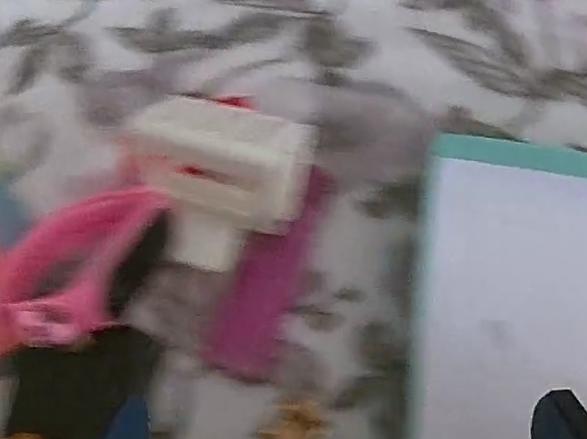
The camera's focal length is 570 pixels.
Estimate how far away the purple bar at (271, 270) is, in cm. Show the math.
Physical size ≈ 2.4 cm
Edges: (240, 258), (304, 284)
Apparent size = √((304 − 240)² + (284 − 258)²) = 69 px
Distance = focal length × physical size / apparent size = 570 × 2.4 / 69 = 19.8 cm
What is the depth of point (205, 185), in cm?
18.4
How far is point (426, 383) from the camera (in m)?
0.190
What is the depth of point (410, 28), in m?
0.251
